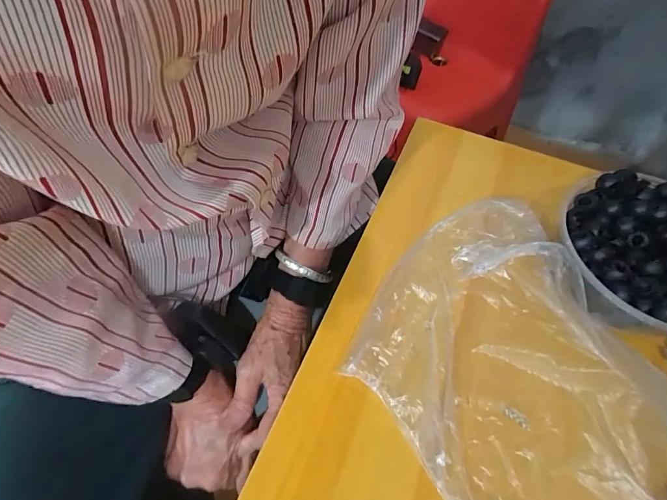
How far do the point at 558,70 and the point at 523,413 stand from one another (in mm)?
1013

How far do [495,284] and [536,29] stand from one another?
0.662m

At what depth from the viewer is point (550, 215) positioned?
1.120 ft

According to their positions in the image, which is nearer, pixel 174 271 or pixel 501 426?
pixel 501 426

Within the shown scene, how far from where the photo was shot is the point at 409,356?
0.904 ft

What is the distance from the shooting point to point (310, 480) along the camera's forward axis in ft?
0.770

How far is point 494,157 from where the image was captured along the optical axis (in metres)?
0.395

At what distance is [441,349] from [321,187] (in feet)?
0.535

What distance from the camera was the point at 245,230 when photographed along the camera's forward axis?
308 millimetres

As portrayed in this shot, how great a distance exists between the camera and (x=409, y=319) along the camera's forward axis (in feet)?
0.958

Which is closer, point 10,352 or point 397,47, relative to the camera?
point 10,352

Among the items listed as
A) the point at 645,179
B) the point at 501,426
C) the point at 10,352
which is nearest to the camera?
the point at 10,352

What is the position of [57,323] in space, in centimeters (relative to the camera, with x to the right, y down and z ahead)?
(-15.5, 4.1, 21.3)

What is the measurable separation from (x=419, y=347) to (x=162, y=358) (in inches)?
7.51

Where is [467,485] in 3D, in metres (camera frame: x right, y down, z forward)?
(0.085, 0.149, 0.234)

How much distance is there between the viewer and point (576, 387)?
263mm

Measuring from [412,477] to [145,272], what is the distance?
0.241 metres

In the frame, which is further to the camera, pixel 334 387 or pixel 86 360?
pixel 334 387

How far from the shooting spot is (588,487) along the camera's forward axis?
23.6 centimetres

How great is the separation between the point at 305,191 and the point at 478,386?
20.5 centimetres

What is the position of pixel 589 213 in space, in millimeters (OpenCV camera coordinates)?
(202, -29, 291)

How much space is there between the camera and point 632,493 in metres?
0.229

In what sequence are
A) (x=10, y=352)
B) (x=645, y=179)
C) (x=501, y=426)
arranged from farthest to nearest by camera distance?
(x=645, y=179), (x=501, y=426), (x=10, y=352)
